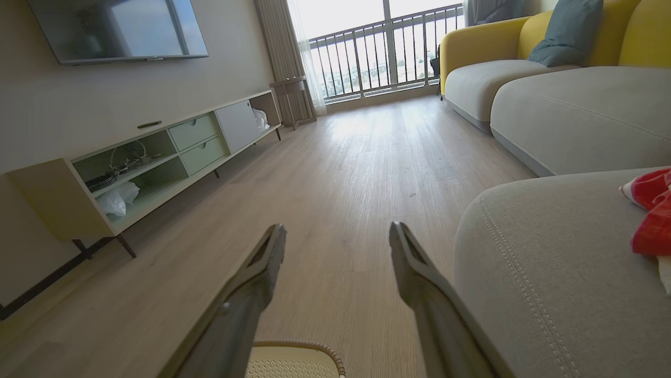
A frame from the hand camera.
Estimate how far from the lens the TV at (x=118, y=28) is. A rough figure will do. Tell me briefly.
Maybe 147 centimetres.
What's farther from the viewpoint: the low pale green cabinet at (x=158, y=162) or the spot at (x=218, y=193)? Tell me briefly.
Probably the spot at (x=218, y=193).
What is the true 3D distance from the low pale green cabinet at (x=158, y=162) to the TV at (x=118, y=28)? A rough figure will do. Answer in a sentence.
My estimate is 89 centimetres.
Nearer to camera: the spot at (x=390, y=106), or the spot at (x=132, y=336)? Answer in a sentence.
That's the spot at (x=132, y=336).
how far away is the spot at (x=61, y=33) from the camera in this shot
A rough figure will do. Tell me briefly.
Close to 119 centimetres.
Of the spot at (x=595, y=339) and the spot at (x=511, y=240), which has the smaller depth? Answer in a sentence.
It looks like the spot at (x=595, y=339) is nearer.
What's the z-distance of the spot at (x=522, y=311) from the camera? A rough figure will do. Tell me briefly.
Estimated at 27 centimetres.
